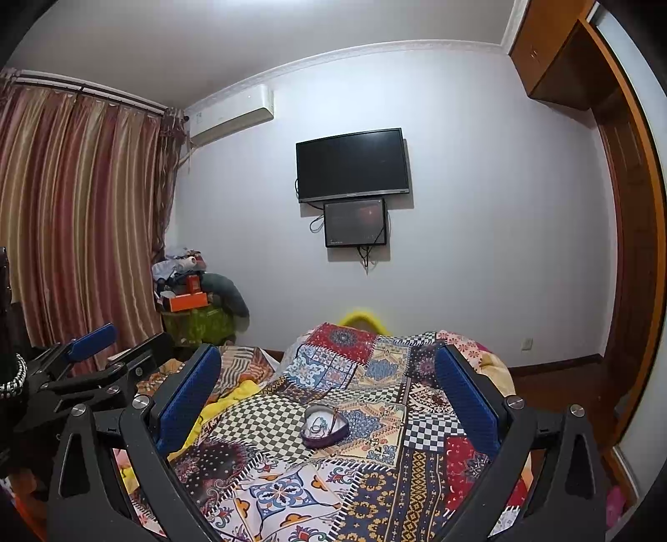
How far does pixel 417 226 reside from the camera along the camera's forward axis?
152.2 centimetres

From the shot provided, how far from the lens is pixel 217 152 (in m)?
1.936

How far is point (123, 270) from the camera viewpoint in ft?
5.008

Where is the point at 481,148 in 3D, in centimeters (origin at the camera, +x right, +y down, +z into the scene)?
(102.4, -83.1, 130.5)

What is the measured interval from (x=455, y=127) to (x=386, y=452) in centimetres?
178.5

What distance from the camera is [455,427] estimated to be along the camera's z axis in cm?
43.0

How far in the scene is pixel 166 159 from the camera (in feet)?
6.251

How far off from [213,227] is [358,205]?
124.3 centimetres

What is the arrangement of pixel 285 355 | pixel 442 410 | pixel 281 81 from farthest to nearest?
1. pixel 281 81
2. pixel 285 355
3. pixel 442 410

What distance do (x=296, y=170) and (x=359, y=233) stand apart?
2.158 feet

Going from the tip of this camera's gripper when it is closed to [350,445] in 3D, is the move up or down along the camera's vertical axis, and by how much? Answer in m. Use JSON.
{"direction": "down", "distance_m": 0.278}

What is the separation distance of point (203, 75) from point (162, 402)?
8.098 feet

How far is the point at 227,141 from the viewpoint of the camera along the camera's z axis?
1.892 m

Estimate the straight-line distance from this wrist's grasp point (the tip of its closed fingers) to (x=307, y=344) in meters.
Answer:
0.819

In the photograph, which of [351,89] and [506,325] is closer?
[506,325]

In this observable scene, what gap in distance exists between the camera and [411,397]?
1.968 ft

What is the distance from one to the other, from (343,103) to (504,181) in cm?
123.8

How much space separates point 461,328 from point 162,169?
108.74 inches

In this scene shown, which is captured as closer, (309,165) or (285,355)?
(285,355)

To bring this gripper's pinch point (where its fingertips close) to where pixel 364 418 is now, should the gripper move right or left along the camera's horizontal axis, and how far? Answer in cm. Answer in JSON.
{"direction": "right", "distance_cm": 8.9}

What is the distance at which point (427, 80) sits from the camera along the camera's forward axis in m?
1.334

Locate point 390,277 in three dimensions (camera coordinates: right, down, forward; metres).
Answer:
(0.422, 0.012, 1.620)

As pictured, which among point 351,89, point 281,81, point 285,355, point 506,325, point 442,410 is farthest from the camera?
point 281,81

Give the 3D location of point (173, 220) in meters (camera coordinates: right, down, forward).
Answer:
(-1.469, -0.538, 2.147)

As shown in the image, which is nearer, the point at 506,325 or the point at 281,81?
the point at 506,325

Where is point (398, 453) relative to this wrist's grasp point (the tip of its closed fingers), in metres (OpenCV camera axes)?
(0.132, 0.287, 0.244)

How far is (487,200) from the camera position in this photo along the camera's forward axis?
1347 millimetres
